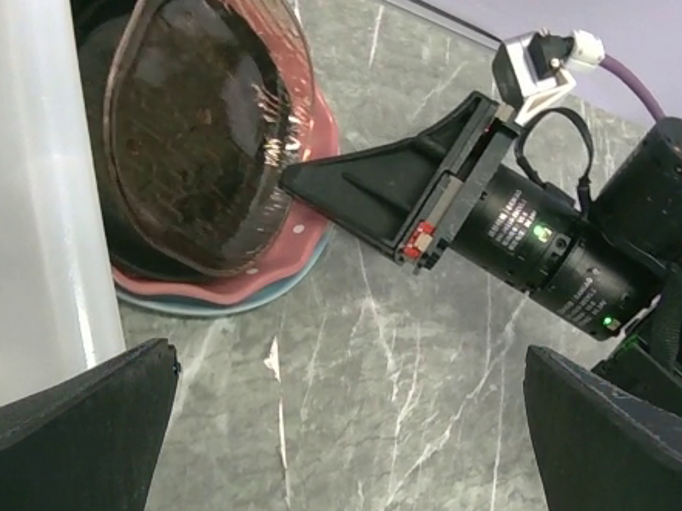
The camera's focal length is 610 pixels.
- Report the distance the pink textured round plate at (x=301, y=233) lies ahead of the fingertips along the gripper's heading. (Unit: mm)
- 169 millimeters.
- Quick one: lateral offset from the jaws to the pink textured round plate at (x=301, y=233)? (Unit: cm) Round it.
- Left by 4 centimeters.
